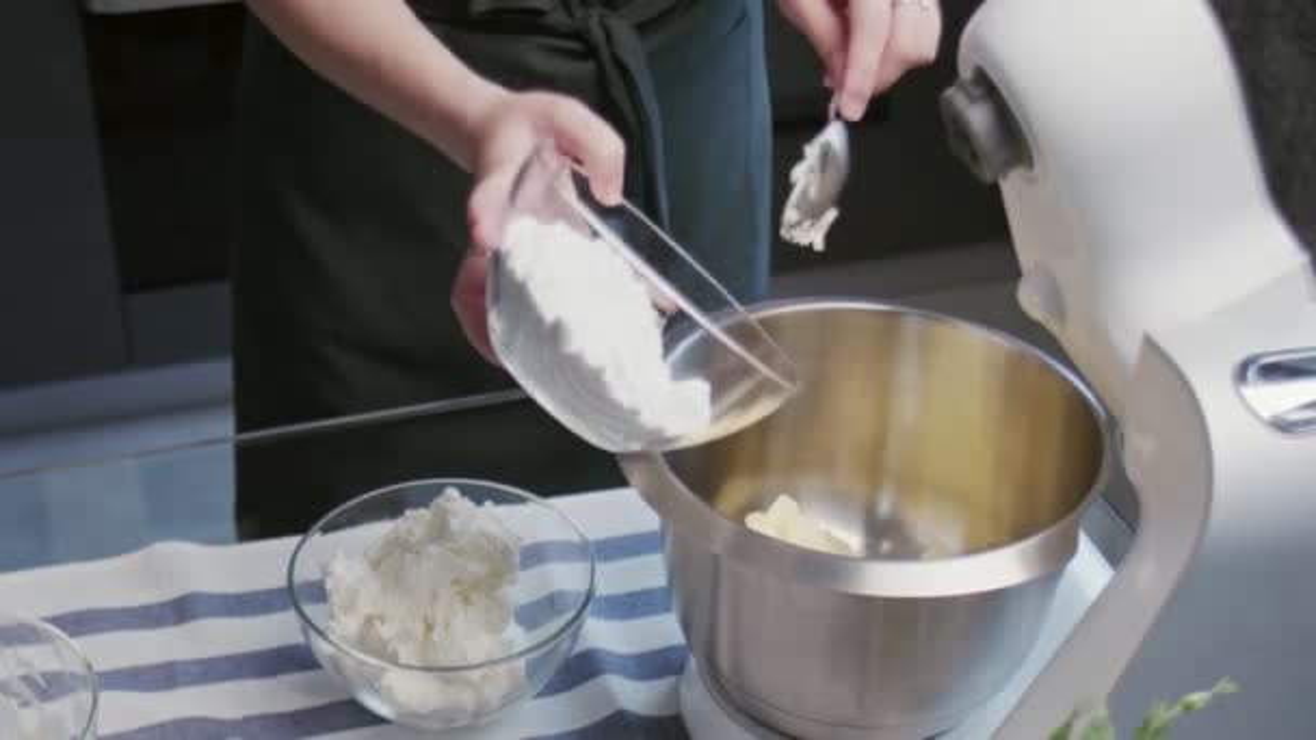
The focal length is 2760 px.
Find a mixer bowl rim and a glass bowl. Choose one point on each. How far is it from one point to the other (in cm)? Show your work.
Mixer bowl rim: pixel (875, 572), depth ≈ 115.0 cm
Glass bowl: pixel (680, 312), depth ≈ 123.4 cm
Difference across the image ≈ 13.6 cm
Depth difference = 123.4 - 115.0 = 8.4 cm
Straight-line distance = √(difference across the image² + depth difference²) = √(13.6² + 8.4²) = 16.0 cm
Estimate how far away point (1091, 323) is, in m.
1.090
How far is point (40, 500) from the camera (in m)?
1.421
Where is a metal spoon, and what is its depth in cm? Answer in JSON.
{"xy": [817, 185], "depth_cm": 139.2}
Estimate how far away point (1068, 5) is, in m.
1.042
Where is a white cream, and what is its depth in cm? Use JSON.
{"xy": [431, 609], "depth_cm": 127.8}
